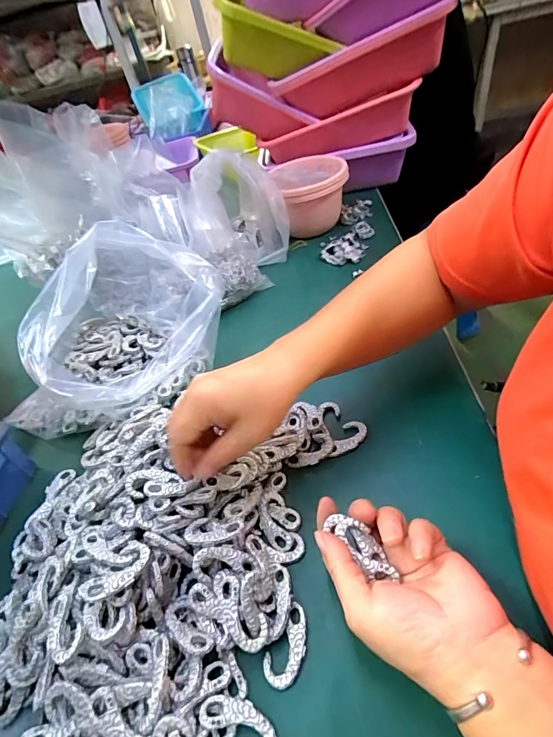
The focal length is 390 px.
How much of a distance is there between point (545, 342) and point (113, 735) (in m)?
0.352

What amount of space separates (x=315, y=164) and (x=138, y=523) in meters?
0.620

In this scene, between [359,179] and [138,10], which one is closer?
[359,179]

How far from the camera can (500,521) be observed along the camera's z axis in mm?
298

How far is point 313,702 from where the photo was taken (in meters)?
0.252

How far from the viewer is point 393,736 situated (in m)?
0.236

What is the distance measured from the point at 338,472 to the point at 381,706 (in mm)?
165

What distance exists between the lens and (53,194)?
27.43 inches

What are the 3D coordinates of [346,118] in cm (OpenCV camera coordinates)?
(11.9, -42.5, 65.4)

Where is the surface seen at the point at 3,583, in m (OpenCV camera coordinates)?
(-0.269, 0.212, 0.381)

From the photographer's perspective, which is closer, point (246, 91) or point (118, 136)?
point (246, 91)

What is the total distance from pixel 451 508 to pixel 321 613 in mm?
132

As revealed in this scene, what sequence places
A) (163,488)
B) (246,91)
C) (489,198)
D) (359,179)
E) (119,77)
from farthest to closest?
(119,77), (359,179), (246,91), (163,488), (489,198)

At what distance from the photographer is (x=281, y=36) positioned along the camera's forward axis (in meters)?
0.590

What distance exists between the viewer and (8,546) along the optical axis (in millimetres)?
393

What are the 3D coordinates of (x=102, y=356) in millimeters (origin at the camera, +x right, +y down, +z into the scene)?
(-231, -16, 512)

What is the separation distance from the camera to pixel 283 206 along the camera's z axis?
61.8 cm

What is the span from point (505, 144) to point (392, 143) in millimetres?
1924

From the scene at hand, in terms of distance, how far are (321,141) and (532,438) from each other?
64.0cm

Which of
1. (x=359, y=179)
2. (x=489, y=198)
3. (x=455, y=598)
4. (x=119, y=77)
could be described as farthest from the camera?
(x=119, y=77)

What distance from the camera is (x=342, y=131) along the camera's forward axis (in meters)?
0.675

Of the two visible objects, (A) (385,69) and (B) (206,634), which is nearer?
(B) (206,634)

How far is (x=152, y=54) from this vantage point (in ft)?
6.330
